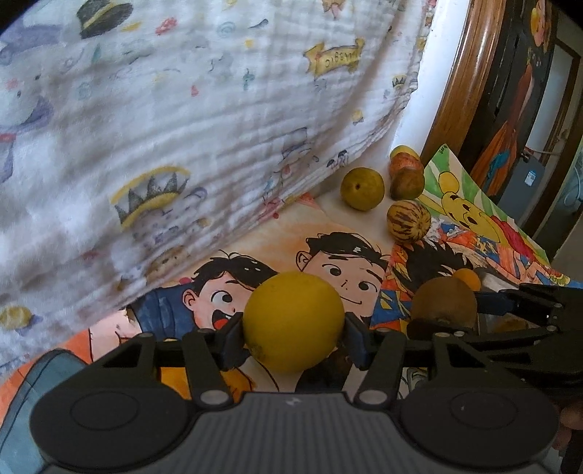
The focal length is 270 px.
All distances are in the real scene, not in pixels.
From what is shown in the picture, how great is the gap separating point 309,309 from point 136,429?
9.3 centimetres

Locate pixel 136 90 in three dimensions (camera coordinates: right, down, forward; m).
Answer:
(-0.053, -0.055, 0.068)

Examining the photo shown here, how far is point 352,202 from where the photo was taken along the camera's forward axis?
1.045ft

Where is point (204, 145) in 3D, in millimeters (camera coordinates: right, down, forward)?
(-40, -48, 109)

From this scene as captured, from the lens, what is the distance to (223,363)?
0.097 metres

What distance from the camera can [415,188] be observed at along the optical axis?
382 millimetres

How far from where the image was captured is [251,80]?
0.350ft

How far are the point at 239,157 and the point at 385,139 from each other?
44.1cm

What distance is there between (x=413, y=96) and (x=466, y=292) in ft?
1.566

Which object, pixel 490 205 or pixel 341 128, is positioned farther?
pixel 490 205

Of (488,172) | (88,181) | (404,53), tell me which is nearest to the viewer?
(88,181)

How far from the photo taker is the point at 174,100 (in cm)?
8.3

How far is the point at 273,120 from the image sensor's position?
0.137 meters

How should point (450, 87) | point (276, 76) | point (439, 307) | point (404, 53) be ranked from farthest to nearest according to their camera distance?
1. point (450, 87)
2. point (404, 53)
3. point (439, 307)
4. point (276, 76)

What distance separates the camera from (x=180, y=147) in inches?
3.87

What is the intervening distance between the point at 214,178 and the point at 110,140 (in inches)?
2.39

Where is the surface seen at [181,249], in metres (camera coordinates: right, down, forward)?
(-0.061, -0.002, 0.139)

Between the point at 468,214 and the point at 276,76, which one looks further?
the point at 468,214

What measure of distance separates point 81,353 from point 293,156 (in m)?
0.188

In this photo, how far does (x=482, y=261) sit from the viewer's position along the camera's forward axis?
1.022 feet

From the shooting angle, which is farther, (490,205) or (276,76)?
(490,205)

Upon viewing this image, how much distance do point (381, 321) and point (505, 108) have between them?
36.89 inches

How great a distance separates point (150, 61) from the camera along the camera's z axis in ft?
0.212
